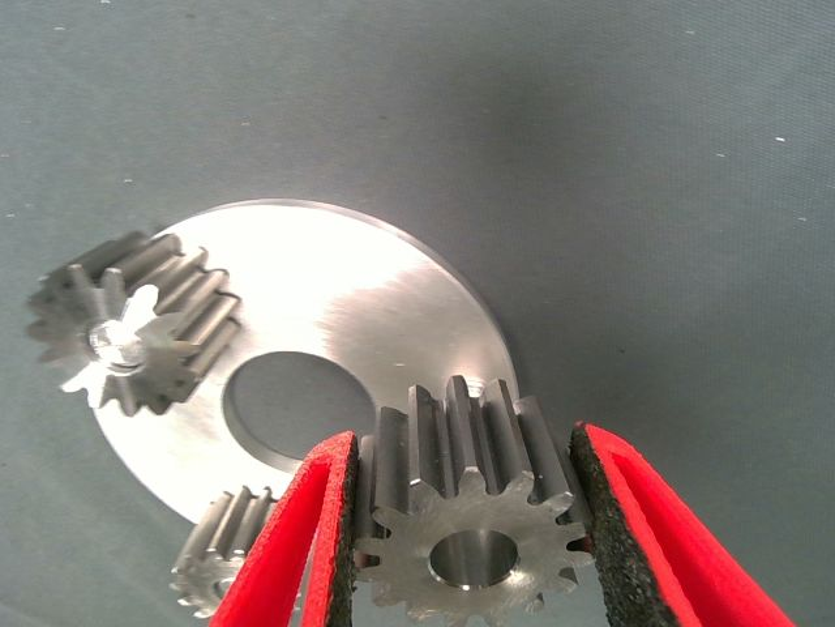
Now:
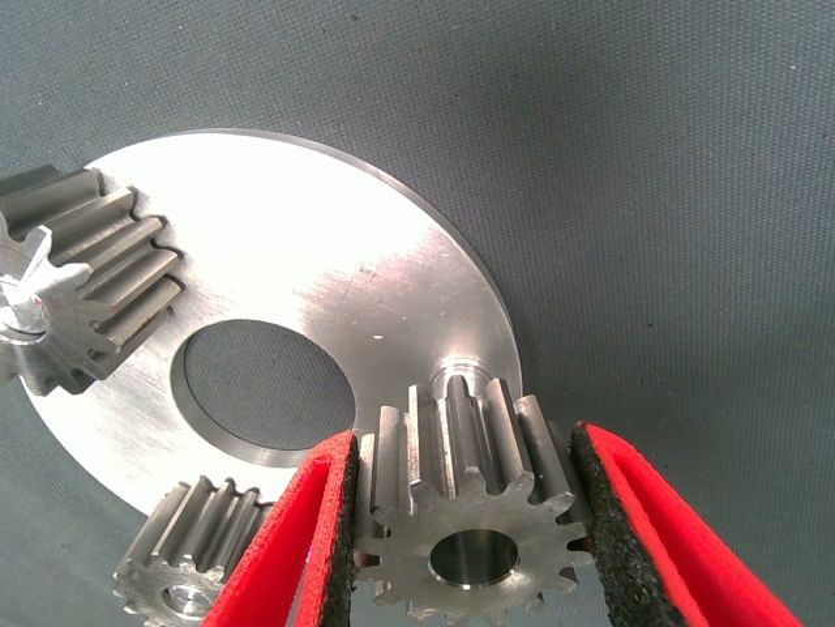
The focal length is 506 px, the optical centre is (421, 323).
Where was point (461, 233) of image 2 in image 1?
[466, 279]
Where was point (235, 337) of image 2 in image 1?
[277, 365]
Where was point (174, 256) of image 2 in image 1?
[233, 301]
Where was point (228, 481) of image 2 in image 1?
[267, 489]
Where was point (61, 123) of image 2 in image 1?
[144, 195]
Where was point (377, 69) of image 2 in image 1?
[400, 155]
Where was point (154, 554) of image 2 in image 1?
[210, 550]
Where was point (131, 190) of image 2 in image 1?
[202, 249]
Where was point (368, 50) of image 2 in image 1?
[393, 141]
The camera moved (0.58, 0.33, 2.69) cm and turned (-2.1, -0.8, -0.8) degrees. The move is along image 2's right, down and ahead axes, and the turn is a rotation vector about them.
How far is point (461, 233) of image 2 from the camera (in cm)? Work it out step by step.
Same point in image 1: (466, 279)
Lens distortion: small
With the camera's turn undone = (466, 279) rotated by (2.1, 0.8, 0.8) degrees = (474, 261)
Shift in y = 261 - 233 = 28 px
Pixels from centre = 261 - 323 = -62 px
Depth = (focal length × move down - pixels from centre × move ahead) / shift = (506 × 0.33 - (-62) × 2.69) / 28 = (166.98 - (-166.78)) / 28 = 333.76 / 28 = 11.9 cm
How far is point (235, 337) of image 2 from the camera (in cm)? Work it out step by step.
Same point in image 1: (277, 365)
Lens distortion: small
With the camera's turn undone = (277, 365) rotated by (2.1, 0.8, 0.8) degrees = (284, 344)
Shift in x = 284 - 235 = 49 px
Pixels from centre = 284 - 421 = -137 px
Depth = (focal length × move right - pixels from centre × move ahead) / shift = (506 × 0.58 - (-137) × 2.69) / 49 = (293.48 - (-368.53)) / 49 = 662.01 / 49 = 13.5 cm
